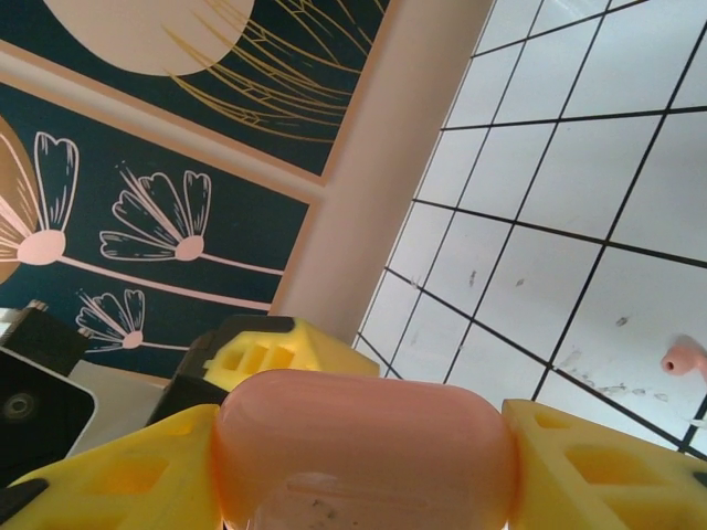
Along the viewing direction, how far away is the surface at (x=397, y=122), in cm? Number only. 64.1
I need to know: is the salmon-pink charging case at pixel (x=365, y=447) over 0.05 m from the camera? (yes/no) yes
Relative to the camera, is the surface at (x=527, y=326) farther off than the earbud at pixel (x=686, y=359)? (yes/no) yes
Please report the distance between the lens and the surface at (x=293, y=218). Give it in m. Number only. 0.628
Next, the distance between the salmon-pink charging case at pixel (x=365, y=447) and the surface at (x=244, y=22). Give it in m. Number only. 0.601
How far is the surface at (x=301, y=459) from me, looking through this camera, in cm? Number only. 7.5
